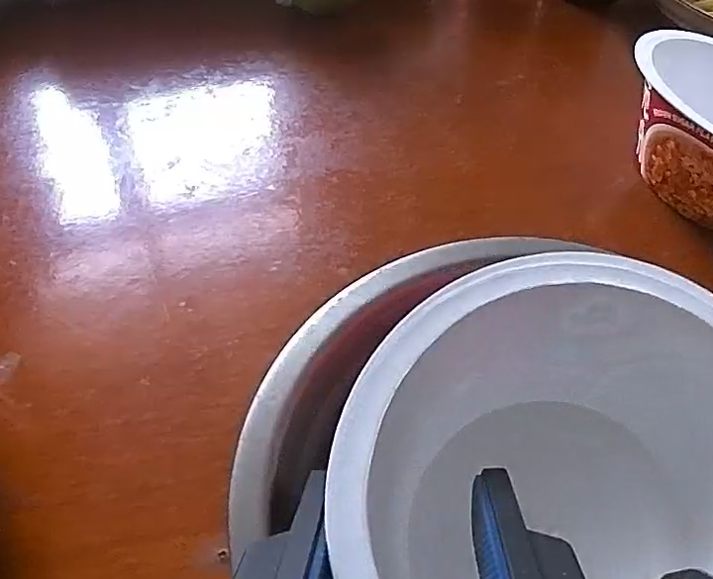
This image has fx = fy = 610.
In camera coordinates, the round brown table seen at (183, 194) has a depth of 237 millimetres.
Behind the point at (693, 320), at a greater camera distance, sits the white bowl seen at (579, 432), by 25 millimetres.
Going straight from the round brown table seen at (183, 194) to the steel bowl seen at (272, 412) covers 136 millimetres.
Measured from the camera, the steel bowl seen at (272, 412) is 129 millimetres away.
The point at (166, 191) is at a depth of 237 millimetres.
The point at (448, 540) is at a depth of 134 millimetres.
